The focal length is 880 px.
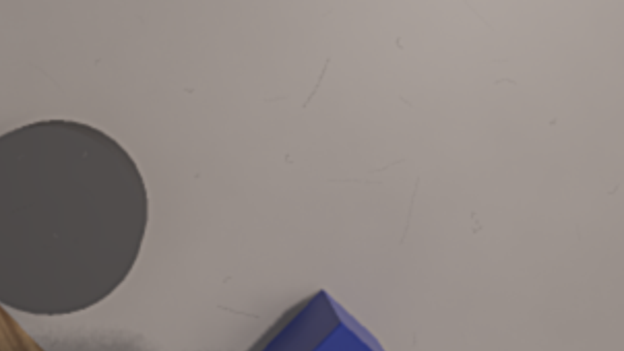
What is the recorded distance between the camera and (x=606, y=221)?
321 mm

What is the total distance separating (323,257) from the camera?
1.013ft

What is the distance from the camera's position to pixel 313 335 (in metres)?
0.28

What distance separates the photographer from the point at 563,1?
1.011ft

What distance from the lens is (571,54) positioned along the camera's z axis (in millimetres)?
311

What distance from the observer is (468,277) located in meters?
0.32

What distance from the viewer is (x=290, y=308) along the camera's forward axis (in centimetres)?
31.0

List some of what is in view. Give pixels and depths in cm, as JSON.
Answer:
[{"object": "cap", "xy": [48, 217], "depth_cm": 26.6}]
